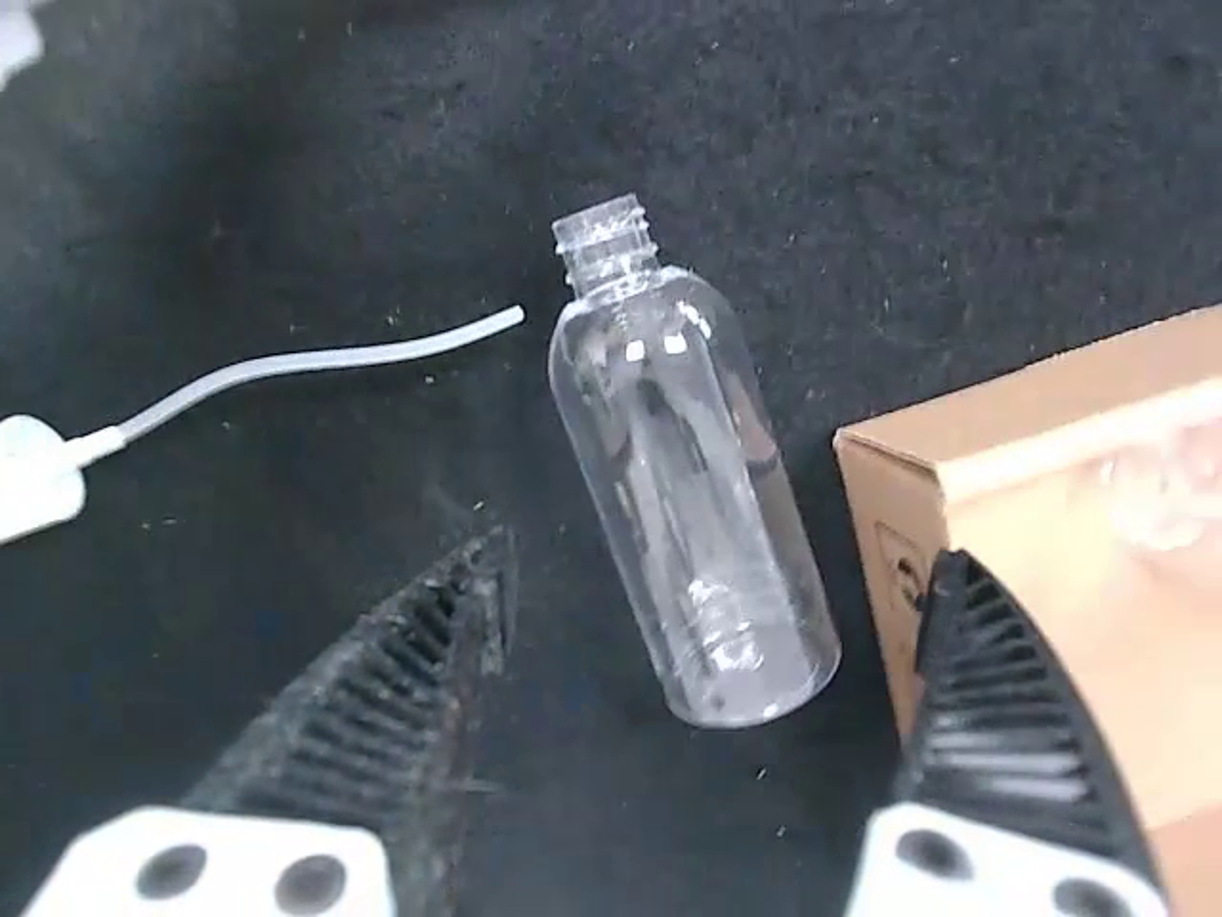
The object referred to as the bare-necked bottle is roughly 0.117 m long.
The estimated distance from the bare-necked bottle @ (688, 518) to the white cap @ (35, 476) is 0.144 m.
